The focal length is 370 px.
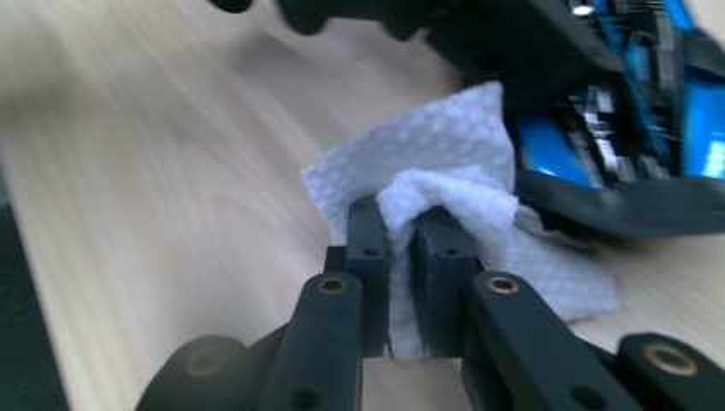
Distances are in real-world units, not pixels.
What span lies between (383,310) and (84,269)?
0.406ft

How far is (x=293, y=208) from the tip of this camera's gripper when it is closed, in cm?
3.8

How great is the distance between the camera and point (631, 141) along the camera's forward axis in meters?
0.09

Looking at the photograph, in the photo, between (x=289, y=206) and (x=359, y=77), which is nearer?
(x=289, y=206)

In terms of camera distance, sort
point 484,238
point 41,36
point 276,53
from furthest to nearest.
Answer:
point 41,36, point 276,53, point 484,238

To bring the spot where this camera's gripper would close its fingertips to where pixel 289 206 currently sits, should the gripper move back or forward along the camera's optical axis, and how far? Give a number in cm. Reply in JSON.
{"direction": "forward", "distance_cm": 1.9}

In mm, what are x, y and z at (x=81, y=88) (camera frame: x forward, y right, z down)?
(184, -140, -58)

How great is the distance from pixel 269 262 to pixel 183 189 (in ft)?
0.17

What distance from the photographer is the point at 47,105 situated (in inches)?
7.20

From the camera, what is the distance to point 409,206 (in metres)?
0.08

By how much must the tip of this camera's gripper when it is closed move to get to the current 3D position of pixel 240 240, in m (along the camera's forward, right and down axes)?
(0.017, -0.051, 0.006)

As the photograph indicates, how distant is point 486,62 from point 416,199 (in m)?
0.04

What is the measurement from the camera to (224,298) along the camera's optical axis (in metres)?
0.12

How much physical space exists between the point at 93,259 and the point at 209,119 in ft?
0.23

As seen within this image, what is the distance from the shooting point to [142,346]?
4.66 inches

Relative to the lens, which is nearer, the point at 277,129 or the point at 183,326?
the point at 183,326

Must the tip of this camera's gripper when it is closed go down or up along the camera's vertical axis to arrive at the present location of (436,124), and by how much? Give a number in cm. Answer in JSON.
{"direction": "up", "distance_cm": 2.3}

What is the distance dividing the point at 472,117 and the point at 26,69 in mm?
244

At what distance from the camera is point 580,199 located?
0.08m

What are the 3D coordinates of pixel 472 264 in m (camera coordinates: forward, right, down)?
(0.069, 0.021, 0.011)

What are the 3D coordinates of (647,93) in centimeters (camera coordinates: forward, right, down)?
(9.3, 7.2, -2.8)

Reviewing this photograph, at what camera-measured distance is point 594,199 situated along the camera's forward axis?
3.18 inches

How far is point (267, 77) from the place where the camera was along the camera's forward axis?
0.533 ft

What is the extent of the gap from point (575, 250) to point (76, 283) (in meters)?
0.17

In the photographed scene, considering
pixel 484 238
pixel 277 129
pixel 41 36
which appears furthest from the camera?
pixel 41 36

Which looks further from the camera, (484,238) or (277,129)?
(277,129)

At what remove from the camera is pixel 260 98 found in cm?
15.8
